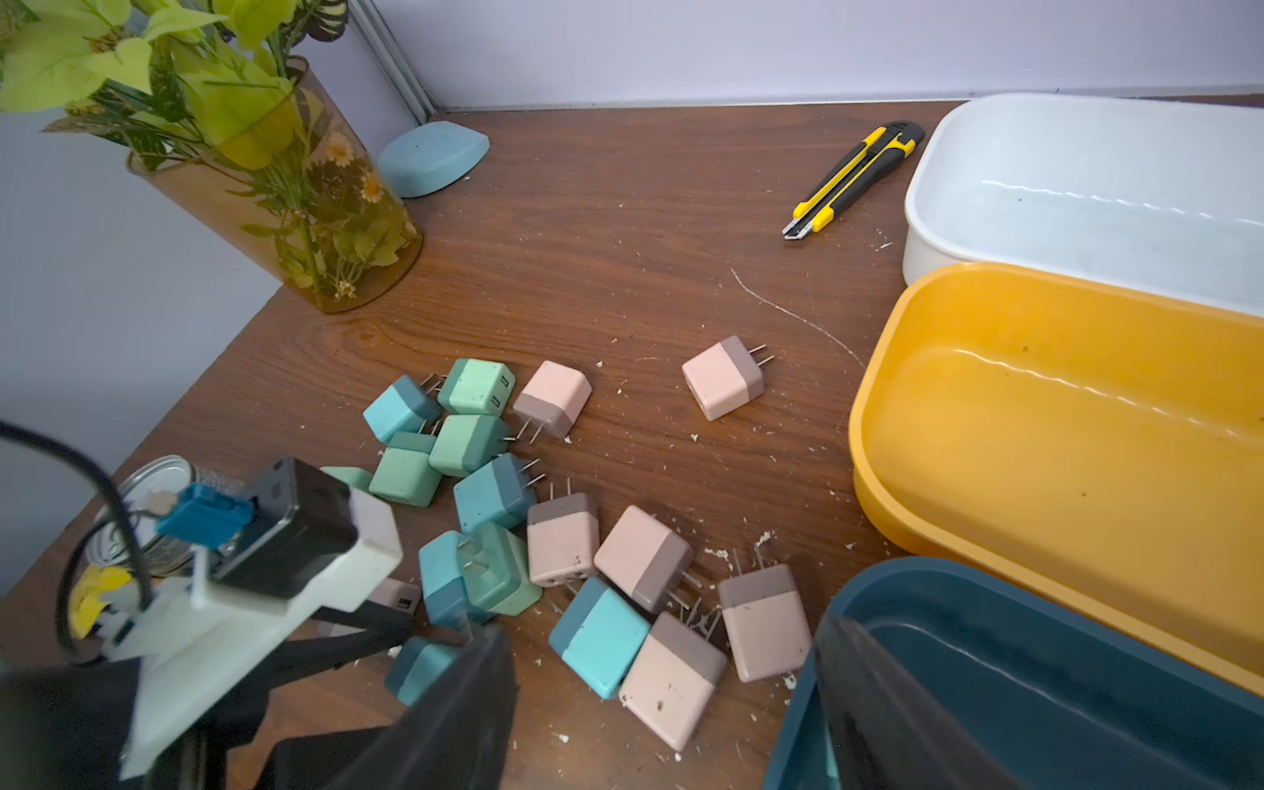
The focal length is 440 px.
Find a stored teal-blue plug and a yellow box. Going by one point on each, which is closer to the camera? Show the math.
Stored teal-blue plug: at (494, 495), depth ≈ 31.5 cm
Yellow box: at (1055, 429), depth ≈ 27.3 cm
Comparison: 27.3 < 31.5
Closer: yellow box
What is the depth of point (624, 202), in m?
0.52
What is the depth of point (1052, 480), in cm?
26.1
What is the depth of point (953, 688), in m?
0.22
